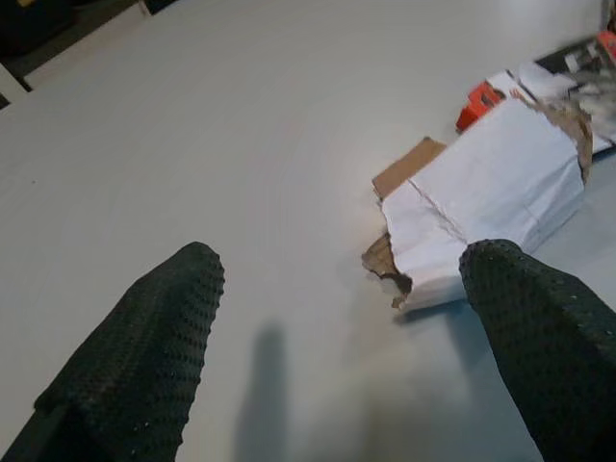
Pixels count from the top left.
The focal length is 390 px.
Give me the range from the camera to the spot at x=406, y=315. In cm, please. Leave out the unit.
15.4
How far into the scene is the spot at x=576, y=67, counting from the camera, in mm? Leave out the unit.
198
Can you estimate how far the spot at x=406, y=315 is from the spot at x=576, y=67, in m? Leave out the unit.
0.159
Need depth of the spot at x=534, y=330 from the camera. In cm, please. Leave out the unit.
7.3
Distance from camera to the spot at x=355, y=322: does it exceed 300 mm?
No
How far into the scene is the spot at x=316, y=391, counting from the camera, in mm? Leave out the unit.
147
